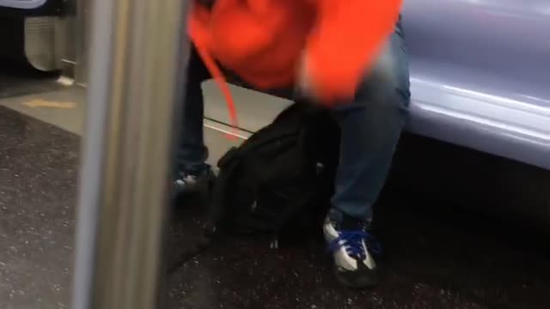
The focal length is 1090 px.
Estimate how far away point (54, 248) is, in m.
2.593
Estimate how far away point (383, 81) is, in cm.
247.6
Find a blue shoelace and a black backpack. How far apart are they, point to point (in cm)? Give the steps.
Blue shoelace: pixel (355, 243), depth ≈ 257.5 cm
Black backpack: pixel (276, 180), depth ≈ 268.9 cm
Offset across the image ≈ 23.6 cm
Depth offset = 268.9 - 257.5 = 11.4 cm
Straight-line distance = √(offset across the image² + depth offset²) = √(23.6² + 11.4²) = 26.2 cm
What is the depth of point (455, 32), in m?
2.939
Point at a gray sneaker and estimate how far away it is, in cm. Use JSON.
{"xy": [352, 252], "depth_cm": 257.2}
